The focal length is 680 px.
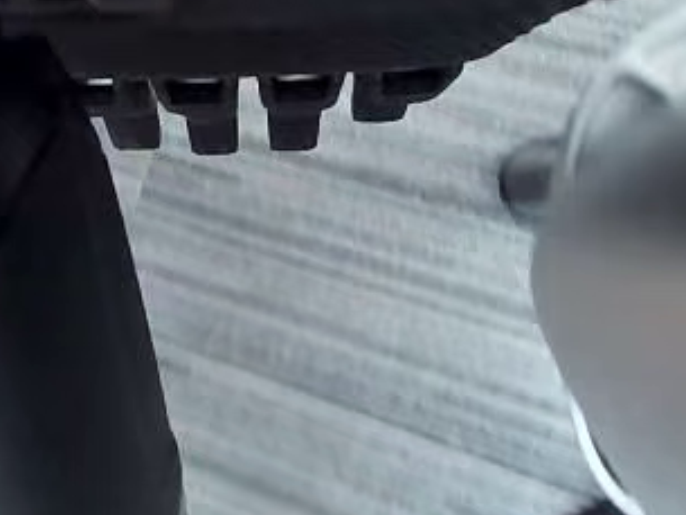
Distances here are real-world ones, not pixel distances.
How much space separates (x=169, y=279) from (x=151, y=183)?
0.301 feet

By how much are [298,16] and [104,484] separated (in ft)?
0.166

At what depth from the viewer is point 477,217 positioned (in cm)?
59.4

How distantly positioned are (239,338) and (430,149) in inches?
9.23

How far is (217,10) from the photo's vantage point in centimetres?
6.1

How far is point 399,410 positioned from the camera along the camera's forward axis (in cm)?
60.1

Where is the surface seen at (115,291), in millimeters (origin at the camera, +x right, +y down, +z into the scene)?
(-23, 4, 68)

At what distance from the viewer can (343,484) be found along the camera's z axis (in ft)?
1.982

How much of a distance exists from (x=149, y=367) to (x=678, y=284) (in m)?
0.090

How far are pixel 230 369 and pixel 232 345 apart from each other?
22mm

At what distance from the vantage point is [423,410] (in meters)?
0.601

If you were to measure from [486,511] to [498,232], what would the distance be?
0.230m

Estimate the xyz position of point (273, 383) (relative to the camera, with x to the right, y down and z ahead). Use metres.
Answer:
(-0.062, 0.112, 0.606)

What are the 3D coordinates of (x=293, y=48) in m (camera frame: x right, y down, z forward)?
(-0.005, -0.023, 0.074)

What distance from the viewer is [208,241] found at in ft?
1.991

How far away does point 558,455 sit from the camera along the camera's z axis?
0.595 m

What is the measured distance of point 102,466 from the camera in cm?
6.6

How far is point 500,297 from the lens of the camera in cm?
59.5
